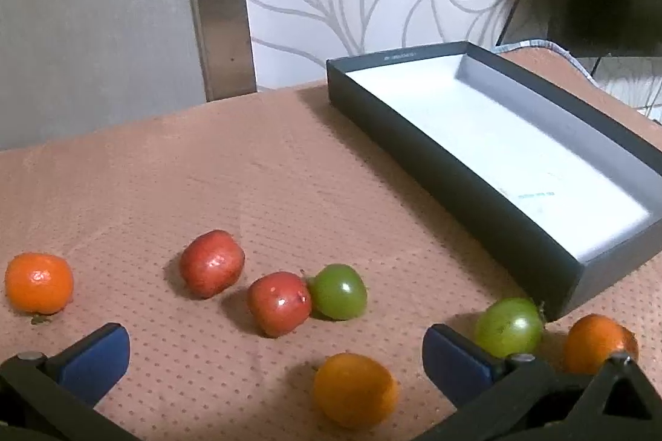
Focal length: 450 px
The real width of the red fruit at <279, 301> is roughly 28 mm.
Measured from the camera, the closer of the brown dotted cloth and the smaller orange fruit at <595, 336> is the smaller orange fruit.
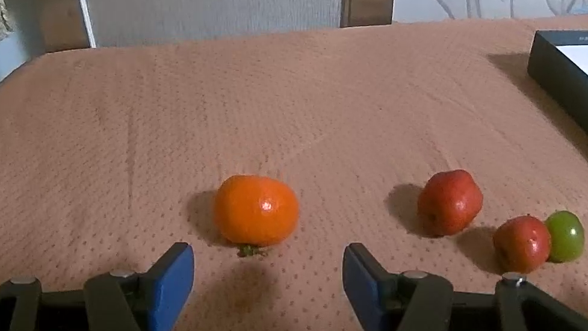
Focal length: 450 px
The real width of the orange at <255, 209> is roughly 41 mm.
